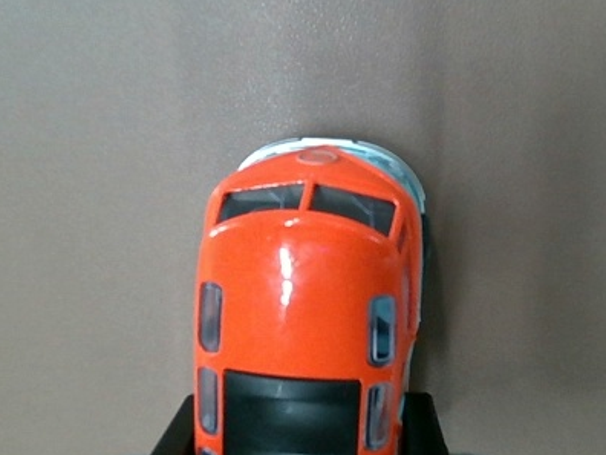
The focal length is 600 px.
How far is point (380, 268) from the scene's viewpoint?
11.6cm

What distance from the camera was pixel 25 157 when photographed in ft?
0.597

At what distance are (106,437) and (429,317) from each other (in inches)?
4.33

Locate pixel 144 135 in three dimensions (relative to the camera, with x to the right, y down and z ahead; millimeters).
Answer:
(-45, -27, 173)

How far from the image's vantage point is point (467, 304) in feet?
0.539

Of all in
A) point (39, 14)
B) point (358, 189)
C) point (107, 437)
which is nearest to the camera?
point (358, 189)

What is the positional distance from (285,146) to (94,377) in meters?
0.098

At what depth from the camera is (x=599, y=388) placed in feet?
0.529

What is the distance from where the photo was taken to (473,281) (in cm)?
16.3

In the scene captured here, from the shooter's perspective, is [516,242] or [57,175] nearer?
[516,242]

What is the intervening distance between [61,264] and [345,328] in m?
0.108

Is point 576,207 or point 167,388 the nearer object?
point 576,207

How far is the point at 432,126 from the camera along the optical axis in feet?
0.513

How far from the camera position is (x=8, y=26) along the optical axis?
175 millimetres

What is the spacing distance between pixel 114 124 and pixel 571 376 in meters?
0.148

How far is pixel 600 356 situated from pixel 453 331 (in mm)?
41

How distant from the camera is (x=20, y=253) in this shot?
18.9cm

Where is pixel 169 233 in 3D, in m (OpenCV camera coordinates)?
(-0.039, 0.002, 0.178)

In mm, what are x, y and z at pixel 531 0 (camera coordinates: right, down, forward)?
(59, -58, 145)

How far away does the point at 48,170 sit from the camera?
0.181 meters

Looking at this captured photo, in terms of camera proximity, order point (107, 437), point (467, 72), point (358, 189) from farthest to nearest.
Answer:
point (107, 437), point (467, 72), point (358, 189)

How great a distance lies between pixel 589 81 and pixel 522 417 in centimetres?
9.5
